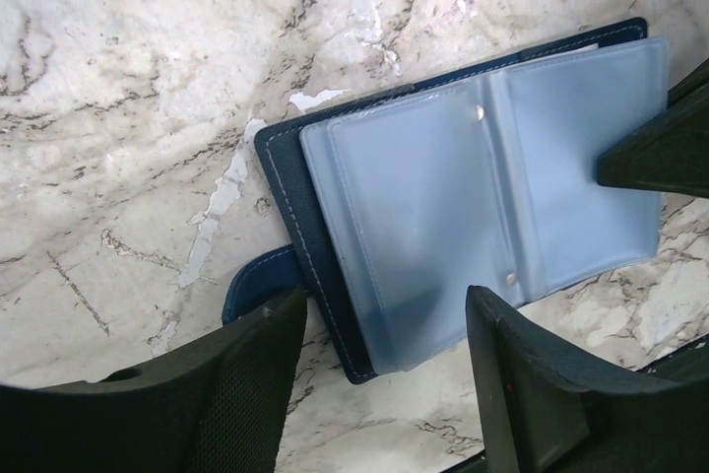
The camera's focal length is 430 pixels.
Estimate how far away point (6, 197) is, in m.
0.13
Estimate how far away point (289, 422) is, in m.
0.17
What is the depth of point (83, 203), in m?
0.13
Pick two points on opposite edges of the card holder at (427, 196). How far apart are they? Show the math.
True span ≈ 9.6 cm
Edges: (478, 75), (544, 296)
Span in the image = √((544 − 478)² + (296 − 75)²) = 231 px
